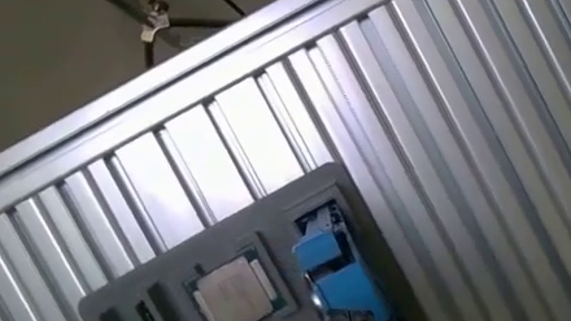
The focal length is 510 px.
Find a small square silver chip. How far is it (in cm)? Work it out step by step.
Position in the image: (235, 294)
Edges: (203, 313), (259, 282)
Size in pixels = √((259 - 203)² + (313 - 282)²) = 64 px
Actual size ≈ 4.2 cm
Distance from the camera = focal length × actual size / size in pixels = 510 × 4.2 / 64 = 33.5 cm
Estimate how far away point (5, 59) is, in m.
1.12
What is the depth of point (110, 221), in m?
0.35
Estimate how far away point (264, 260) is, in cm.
33.5
